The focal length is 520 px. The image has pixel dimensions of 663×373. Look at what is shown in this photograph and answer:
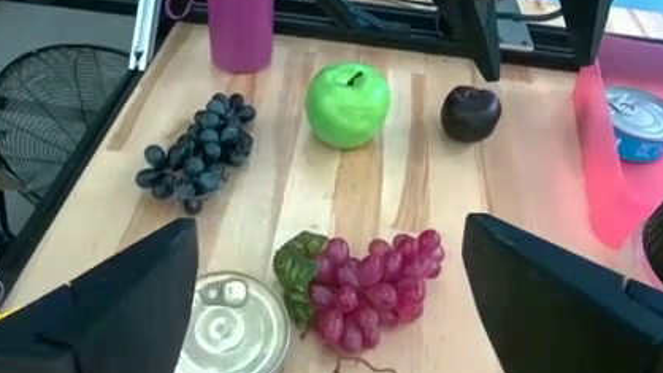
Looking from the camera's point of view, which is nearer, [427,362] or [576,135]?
[427,362]

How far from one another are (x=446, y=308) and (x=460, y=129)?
0.616 ft

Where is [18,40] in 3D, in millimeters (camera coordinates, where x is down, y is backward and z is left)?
(-579, -1931, 1245)

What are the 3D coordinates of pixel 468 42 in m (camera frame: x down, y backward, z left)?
(-0.096, -0.345, -0.090)

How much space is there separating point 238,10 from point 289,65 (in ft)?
0.33

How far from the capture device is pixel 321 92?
476 mm

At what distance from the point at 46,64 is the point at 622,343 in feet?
3.94

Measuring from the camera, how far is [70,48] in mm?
1023

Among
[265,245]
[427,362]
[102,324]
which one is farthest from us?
[265,245]

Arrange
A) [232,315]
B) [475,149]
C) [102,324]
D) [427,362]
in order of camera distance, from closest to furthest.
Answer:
[102,324], [232,315], [427,362], [475,149]

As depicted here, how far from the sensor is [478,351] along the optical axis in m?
0.39

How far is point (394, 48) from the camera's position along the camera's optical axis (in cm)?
64.2

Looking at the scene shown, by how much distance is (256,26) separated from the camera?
1.773ft

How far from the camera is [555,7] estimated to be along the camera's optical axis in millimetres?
751

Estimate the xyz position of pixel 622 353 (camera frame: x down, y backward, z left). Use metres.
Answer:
(0.021, -0.068, -0.036)

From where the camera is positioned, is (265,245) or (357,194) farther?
(357,194)

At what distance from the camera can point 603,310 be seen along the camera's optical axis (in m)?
0.07

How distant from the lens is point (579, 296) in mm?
76

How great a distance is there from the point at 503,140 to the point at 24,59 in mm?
997

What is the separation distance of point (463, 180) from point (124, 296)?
18.12 inches

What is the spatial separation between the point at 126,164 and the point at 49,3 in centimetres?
34.3

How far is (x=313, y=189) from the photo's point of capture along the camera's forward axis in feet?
1.56

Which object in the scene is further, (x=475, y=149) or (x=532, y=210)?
(x=475, y=149)
